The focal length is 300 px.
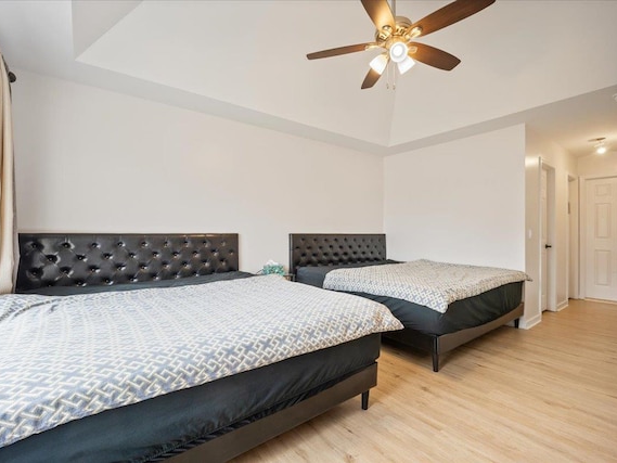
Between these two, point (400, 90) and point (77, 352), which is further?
point (400, 90)

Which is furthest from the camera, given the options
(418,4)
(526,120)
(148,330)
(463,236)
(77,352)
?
(463,236)

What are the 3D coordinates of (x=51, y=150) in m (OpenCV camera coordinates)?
(-2.24, -0.71, 2.62)

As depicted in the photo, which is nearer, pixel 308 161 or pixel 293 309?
pixel 293 309

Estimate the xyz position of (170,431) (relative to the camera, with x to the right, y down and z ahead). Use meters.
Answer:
(-0.54, 0.78, 1.17)

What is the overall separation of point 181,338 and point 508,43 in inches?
151

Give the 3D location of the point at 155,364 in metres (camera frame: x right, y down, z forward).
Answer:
(-0.58, 0.50, 1.13)

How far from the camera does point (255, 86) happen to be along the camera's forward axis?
3178 mm

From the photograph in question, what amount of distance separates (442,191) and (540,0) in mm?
2346

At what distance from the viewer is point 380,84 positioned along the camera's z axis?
12.6 feet

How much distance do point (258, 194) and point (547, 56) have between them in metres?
3.32

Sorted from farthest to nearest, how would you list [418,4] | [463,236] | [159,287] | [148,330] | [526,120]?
[463,236], [526,120], [418,4], [159,287], [148,330]

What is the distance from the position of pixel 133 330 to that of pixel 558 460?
2.28 meters

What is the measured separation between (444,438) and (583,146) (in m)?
5.17

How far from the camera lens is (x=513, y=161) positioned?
372 centimetres

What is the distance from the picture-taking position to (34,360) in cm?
105

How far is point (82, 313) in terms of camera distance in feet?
5.52

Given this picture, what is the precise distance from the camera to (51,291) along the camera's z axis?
2.31 m

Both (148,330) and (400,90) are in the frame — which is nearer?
(148,330)

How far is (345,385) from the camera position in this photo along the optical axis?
5.95 feet

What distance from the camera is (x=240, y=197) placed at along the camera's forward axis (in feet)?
12.0

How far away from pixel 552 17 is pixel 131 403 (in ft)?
13.5

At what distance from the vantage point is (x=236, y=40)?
2.78 m
